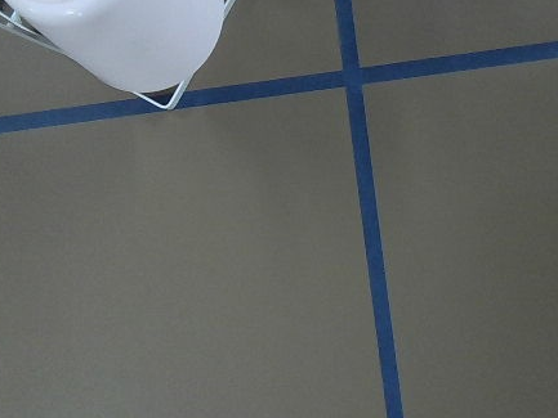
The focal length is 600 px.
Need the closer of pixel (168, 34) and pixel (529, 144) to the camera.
pixel (168, 34)
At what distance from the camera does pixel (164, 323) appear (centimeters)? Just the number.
37.3
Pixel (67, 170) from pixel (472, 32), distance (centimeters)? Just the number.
25.7
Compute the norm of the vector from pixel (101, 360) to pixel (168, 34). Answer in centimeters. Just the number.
22.7
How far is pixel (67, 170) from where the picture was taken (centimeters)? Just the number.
36.5
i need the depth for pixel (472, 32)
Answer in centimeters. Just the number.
35.1
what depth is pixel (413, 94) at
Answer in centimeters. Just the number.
35.6
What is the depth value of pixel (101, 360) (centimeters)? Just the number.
37.6
